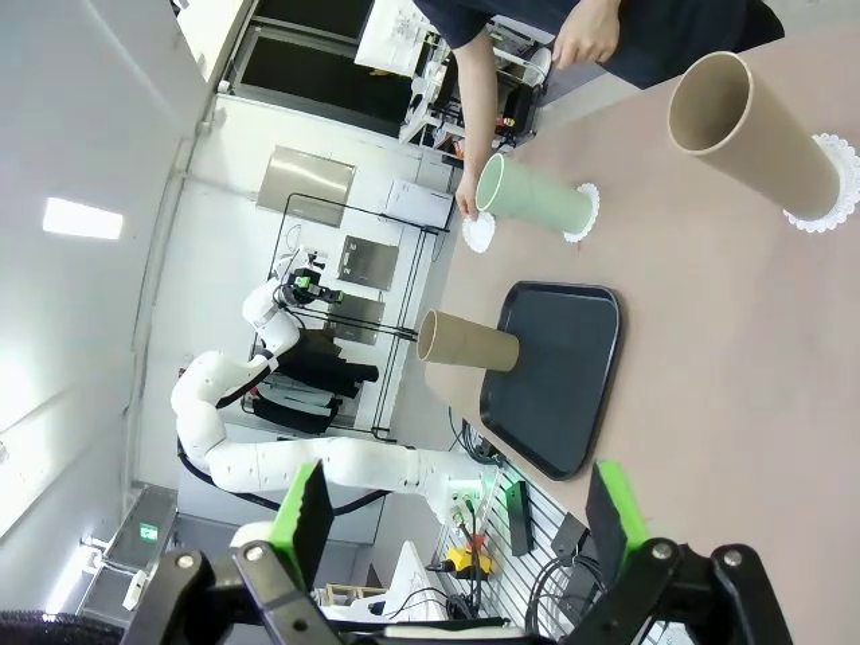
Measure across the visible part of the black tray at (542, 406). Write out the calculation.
Actual size ≈ 26.5 cm
Edges: (528, 460), (570, 285)
Size in the image = √((570 - 528)² + (460 - 285)²) = 180 px
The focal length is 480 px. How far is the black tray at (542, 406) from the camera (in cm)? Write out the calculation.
Depth = focal length · actual size / size in the image = 480 · 26.5 / 180 = 70.7 cm
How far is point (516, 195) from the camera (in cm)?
64.5
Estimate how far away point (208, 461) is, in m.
0.944
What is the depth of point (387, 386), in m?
4.778
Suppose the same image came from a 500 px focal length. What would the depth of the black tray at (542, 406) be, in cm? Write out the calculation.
Depth = focal length · actual size / size in the image = 500 · 26.5 / 180 = 73.6 cm
